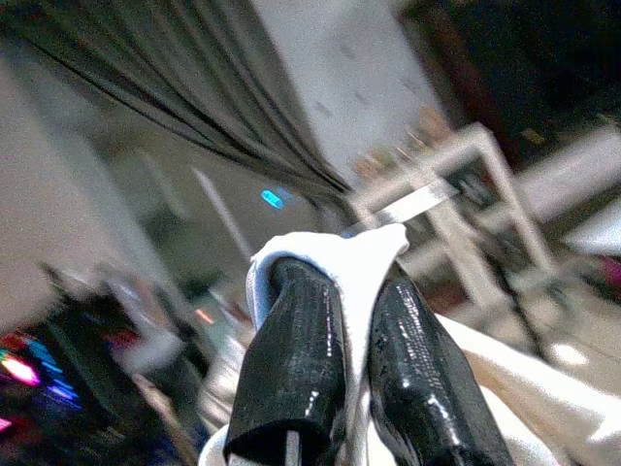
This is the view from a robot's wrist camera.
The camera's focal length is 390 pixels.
1. Find the distance between the spot at pixel (x=305, y=336) and the camera.
Options: 2.7 cm | 4.1 cm | 6.3 cm | 9.6 cm
6.3 cm
2. How much depth separates the spot at pixel (x=265, y=296) from the spot at pixel (x=499, y=265)?
Options: 159.0 cm | 84.1 cm
84.1 cm
3. In this picture, how far from the camera is the spot at pixel (x=433, y=347)?
Options: 6.3 cm | 3.2 cm | 1.6 cm
6.3 cm
4. Estimate the distance from the camera to the spot at pixel (x=382, y=389).
Options: 6.0 cm | 3.9 cm
6.0 cm
